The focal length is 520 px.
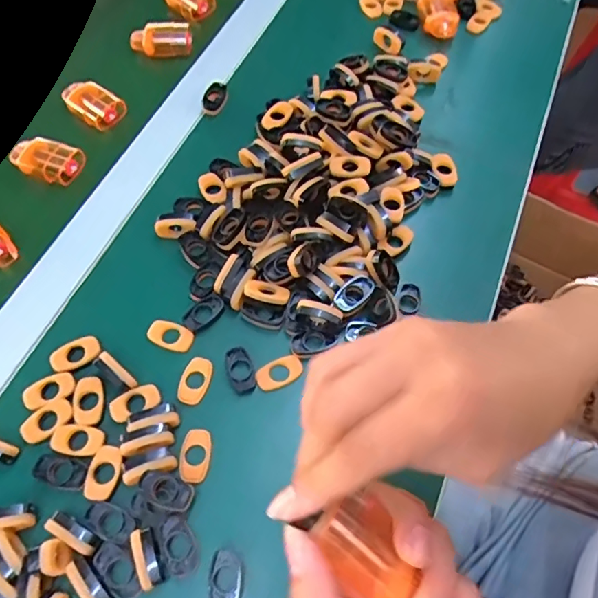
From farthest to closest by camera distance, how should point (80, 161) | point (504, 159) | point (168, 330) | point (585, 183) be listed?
point (585, 183) → point (504, 159) → point (80, 161) → point (168, 330)

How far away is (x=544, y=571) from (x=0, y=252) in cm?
45.6

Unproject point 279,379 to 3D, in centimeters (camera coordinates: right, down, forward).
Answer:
(-1.4, 5.6, 35.9)

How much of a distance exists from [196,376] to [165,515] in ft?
0.300

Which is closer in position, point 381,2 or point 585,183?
point 381,2

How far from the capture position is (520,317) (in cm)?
24.0

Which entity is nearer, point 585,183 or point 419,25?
point 419,25

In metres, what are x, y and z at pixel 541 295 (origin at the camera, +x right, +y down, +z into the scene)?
(0.524, -0.007, 1.118)

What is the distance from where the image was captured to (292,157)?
414 millimetres

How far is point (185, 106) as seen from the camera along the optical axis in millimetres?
480

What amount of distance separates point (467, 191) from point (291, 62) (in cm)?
25.4

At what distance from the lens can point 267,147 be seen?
1.429 ft

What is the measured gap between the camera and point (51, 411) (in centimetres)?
34.4

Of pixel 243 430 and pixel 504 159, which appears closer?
pixel 243 430

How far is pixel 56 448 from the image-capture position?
329 millimetres

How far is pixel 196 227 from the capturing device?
1.340ft

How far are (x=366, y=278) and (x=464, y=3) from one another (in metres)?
0.378

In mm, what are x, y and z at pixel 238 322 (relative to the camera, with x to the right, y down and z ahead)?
(-45, 17, 381)

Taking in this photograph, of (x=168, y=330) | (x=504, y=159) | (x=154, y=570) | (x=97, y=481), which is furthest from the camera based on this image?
(x=504, y=159)

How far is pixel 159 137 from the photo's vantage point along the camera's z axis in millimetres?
473

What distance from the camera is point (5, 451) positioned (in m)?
0.325

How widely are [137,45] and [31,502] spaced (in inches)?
17.11

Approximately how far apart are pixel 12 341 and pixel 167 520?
177 mm
